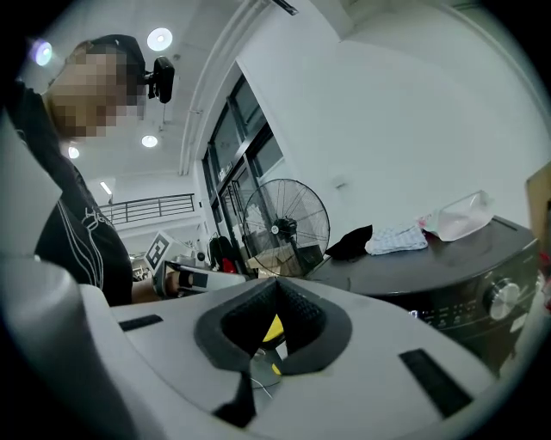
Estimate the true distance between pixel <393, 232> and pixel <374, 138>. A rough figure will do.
About 73 centimeters.
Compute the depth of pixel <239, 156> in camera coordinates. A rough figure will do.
About 241 centimeters.
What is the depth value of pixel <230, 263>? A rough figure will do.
About 297 centimeters.
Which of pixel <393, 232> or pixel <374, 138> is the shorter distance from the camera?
Pixel <393, 232>.
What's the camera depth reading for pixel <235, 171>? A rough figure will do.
About 275 centimeters.
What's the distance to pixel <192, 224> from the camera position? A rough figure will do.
About 482 centimeters.
